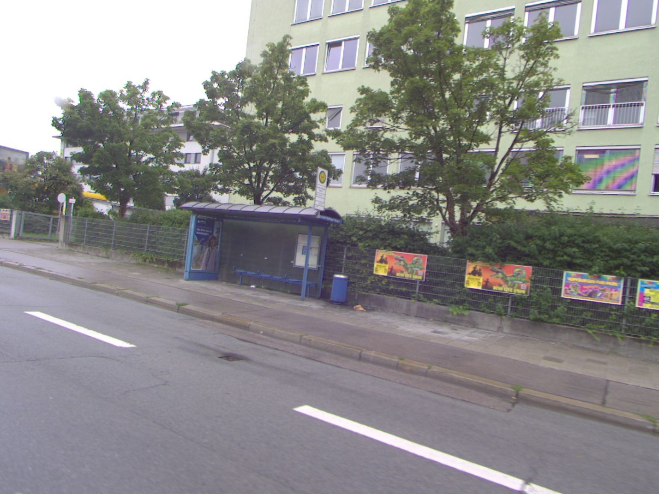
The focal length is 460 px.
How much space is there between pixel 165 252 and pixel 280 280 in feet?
22.8

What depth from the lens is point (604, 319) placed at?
10552 millimetres

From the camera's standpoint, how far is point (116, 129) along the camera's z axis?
1982 cm

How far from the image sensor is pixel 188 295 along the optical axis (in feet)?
41.6

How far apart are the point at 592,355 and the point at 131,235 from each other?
18449 mm

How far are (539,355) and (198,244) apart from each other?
11212 millimetres

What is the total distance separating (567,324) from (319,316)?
19.6 ft

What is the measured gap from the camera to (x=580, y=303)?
10745 millimetres

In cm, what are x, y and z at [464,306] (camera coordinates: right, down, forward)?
(359, 154, 1198)

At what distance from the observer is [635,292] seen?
10.3m

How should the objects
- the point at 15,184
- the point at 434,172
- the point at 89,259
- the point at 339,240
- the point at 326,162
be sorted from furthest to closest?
the point at 15,184 → the point at 89,259 → the point at 326,162 → the point at 339,240 → the point at 434,172

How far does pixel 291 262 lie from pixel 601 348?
9.36m

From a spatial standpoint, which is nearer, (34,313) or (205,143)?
(34,313)

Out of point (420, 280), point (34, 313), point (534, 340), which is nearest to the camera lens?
point (34, 313)

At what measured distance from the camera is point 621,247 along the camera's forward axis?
33.2ft

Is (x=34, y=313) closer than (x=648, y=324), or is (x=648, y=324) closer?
(x=34, y=313)

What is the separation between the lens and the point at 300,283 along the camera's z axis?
46.5 feet

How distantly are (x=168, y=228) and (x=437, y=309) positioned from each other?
12.1 m

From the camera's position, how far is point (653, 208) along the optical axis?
17.9 metres

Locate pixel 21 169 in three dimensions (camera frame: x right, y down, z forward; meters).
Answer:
(-22.81, -5.52, 34.38)

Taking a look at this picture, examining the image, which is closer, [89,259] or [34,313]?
[34,313]

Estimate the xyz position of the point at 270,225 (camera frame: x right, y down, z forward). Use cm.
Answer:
(-205, -70, 1582)

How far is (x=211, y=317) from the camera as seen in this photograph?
395 inches
